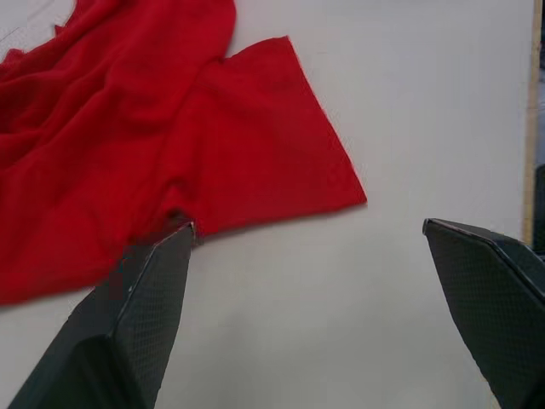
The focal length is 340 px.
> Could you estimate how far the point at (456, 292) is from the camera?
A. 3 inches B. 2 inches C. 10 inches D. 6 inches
A
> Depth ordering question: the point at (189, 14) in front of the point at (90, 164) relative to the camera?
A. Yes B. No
B
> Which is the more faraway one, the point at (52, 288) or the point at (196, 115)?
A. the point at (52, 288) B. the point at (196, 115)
B
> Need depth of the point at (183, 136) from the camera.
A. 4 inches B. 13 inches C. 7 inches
C
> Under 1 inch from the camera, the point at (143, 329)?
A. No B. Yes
A
